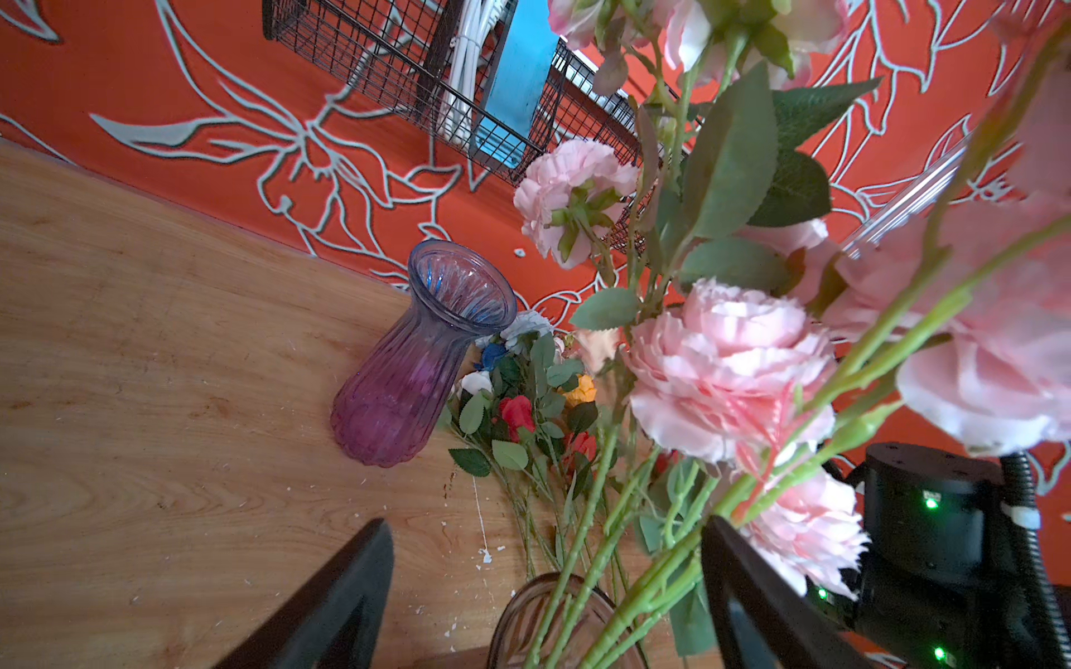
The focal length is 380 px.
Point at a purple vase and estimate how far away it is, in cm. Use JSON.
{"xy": [388, 402], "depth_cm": 34.9}
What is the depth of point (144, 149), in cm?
44.1
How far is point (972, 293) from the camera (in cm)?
9.7
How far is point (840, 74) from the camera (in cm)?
53.3
